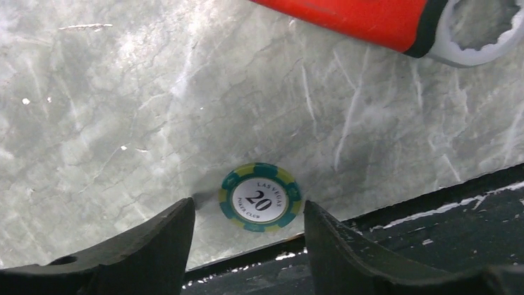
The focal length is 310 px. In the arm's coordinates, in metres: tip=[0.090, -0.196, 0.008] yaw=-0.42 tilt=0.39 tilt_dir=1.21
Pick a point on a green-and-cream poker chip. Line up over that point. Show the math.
Green-and-cream poker chip: pixel (260, 193)
Going straight down, the gripper lands at: (248, 203)
Gap right in the picture ~ 0.006 m
Gap up in the picture ~ 0.007 m
Picture right, in the arm's axes = (cos(yaw), sin(yaw)) = (cos(-0.42), sin(-0.42)) = (0.913, -0.408)
Picture up, in the arm's axes = (-sin(yaw), cos(yaw)) = (0.408, 0.913)
Move = gap right * picture right + gap up * picture up = 0.006 * (0.913, -0.408) + 0.007 * (0.408, 0.913) = (0.008, 0.004) m
Goal = tip + move = (0.090, -0.196) + (0.008, 0.004) = (0.098, -0.192) m
Distance to move = sqrt(0.008**2 + 0.004**2) = 0.009 m
Lined up to begin with (within 0.02 m)? 0.009 < 0.02, so yes
